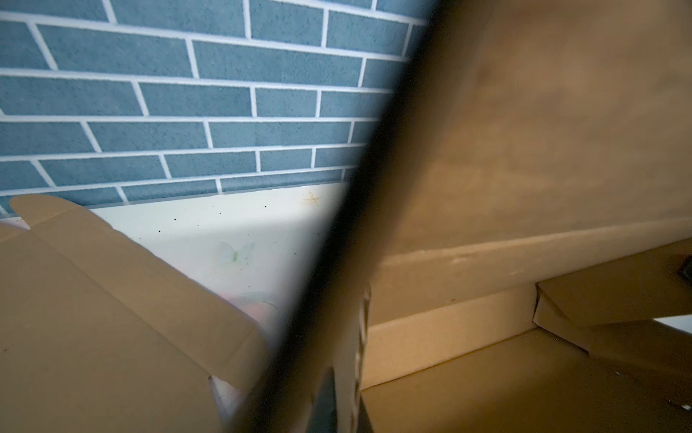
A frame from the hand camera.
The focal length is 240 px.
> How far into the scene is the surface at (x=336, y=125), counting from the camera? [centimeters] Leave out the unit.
39.5
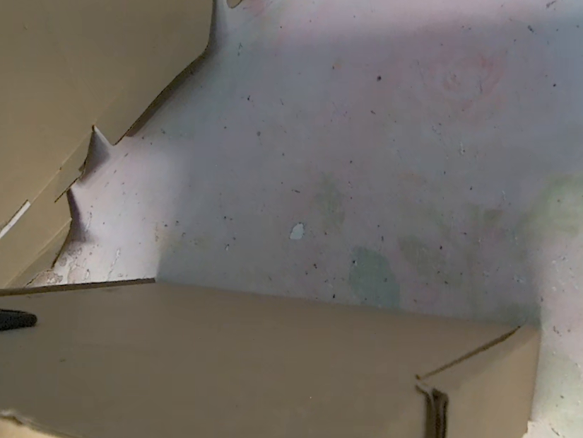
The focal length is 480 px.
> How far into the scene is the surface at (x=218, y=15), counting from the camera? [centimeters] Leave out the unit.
38.7
